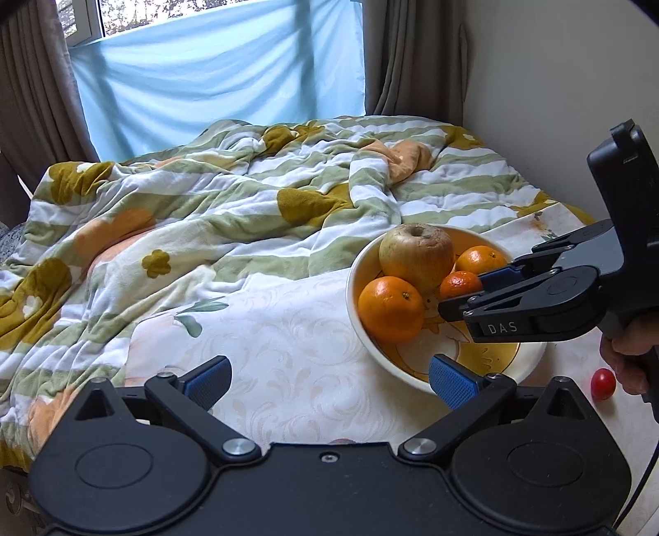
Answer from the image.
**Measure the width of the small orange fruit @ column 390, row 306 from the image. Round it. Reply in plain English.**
A grasp on the small orange fruit @ column 390, row 306 requires a jaw opening of about 0.05 metres.

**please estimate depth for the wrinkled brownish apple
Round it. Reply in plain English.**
The camera sees the wrinkled brownish apple at a depth of 0.25 metres.

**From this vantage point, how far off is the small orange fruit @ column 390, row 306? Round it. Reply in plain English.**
The range from the camera to the small orange fruit @ column 390, row 306 is 0.23 metres.

